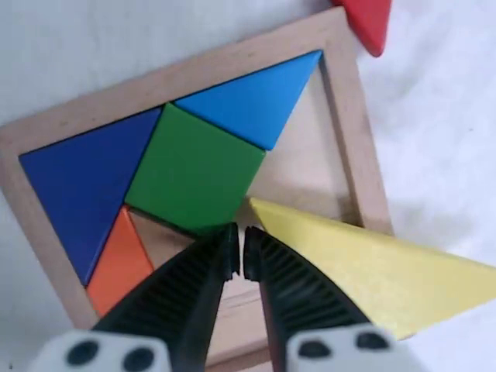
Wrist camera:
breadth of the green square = 4 centimetres
